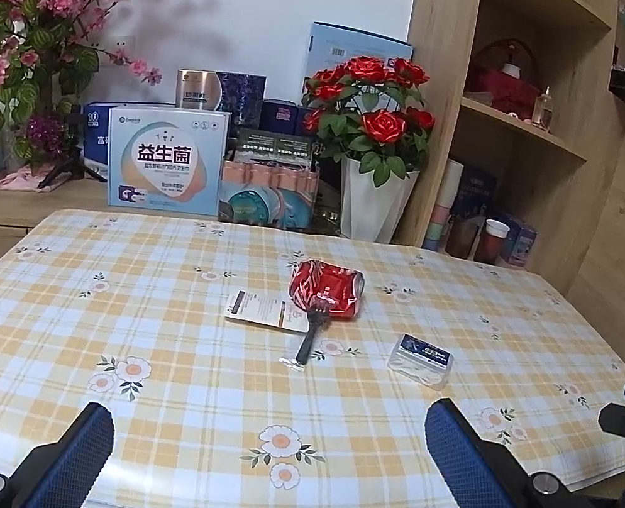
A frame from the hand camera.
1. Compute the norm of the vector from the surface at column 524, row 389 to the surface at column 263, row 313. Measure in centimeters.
39.5cm
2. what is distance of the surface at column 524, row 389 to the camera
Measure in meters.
0.478m
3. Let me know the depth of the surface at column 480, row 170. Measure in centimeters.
110.5cm
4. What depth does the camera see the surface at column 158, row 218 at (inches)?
29.3in
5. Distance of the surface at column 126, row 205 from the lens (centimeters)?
84.4cm
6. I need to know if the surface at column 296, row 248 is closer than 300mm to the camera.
no
